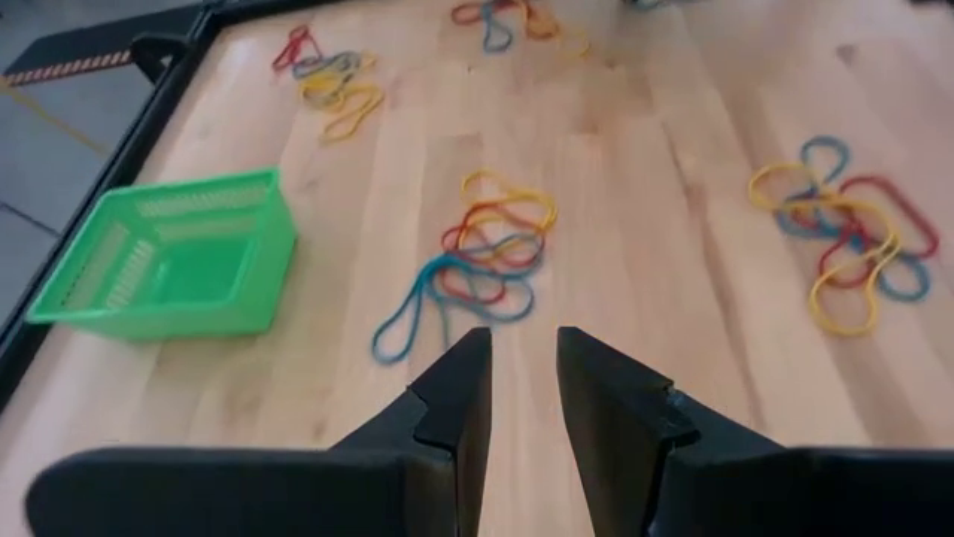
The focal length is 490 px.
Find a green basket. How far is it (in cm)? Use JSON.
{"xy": [173, 266], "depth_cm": 38.6}
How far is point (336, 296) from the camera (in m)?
0.34
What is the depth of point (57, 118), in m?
2.36
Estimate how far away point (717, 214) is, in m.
0.31
